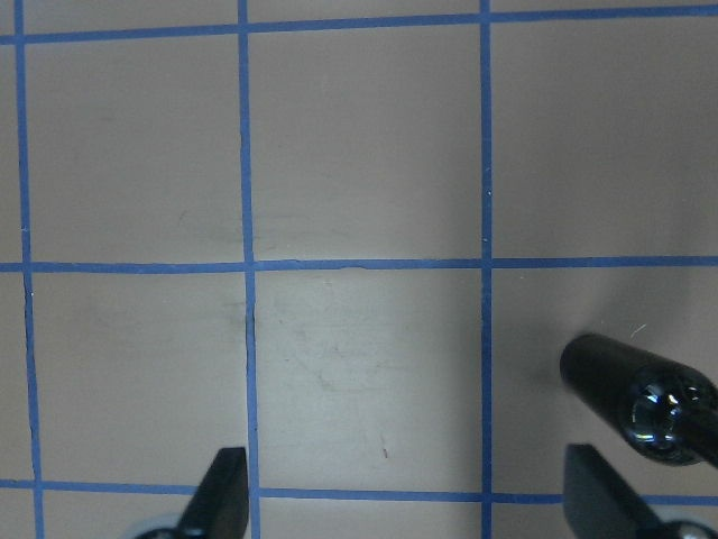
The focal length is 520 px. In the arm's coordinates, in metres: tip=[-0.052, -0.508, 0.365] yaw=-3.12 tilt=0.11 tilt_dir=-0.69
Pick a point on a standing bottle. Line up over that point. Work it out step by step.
Standing bottle: at (645, 393)
Spot straight below the gripper: (403, 314)
Error right in the image ~ 0.166 m
Error up in the image ~ -0.037 m
Image right, in the arm's axes = (cos(yaw), sin(yaw)) = (cos(-3.12), sin(-3.12)) = (-1.000, -0.022)
Image up, in the arm's axes = (-sin(yaw), cos(yaw)) = (0.022, -1.000)
Move = error right * image right + error up * image up = 0.166 * (-1.000, -0.022) + (-0.037) * (0.022, -1.000) = (-0.167, 0.033) m
Target = tip + move = (-0.052, -0.508) + (-0.167, 0.033) = (-0.219, -0.475) m
Length of the move = sqrt((-0.167)**2 + 0.033**2) = 0.170 m
Lined up already (within 0.02 m)? 0.170 >= 0.02, so no
